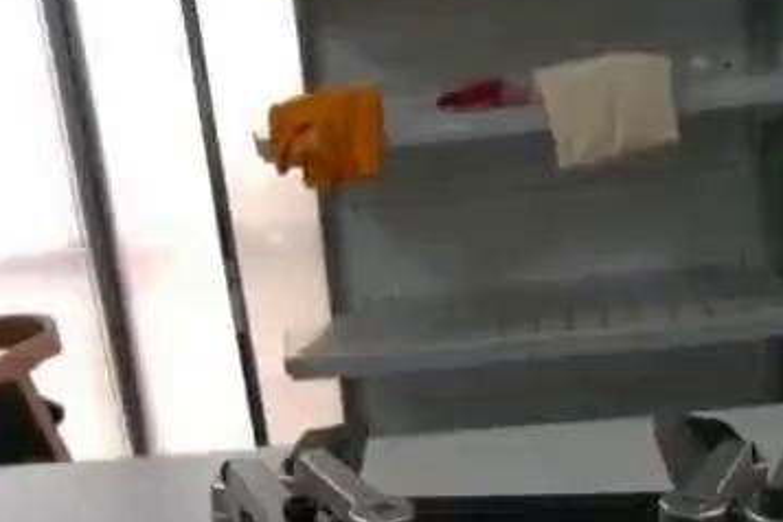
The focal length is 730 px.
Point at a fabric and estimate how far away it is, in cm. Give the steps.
Position in the image: (608, 95)
Edges: (549, 118), (672, 96)
Apparent size = √((672 − 549)² + (118 − 96)²) = 125 px
Real size ≈ 18.8 cm
Depth = focal length × real size / apparent size = 730 × 18.8 / 125 = 109.8 cm
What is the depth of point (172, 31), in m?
1.75
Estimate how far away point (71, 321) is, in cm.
193.2
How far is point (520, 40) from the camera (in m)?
1.49
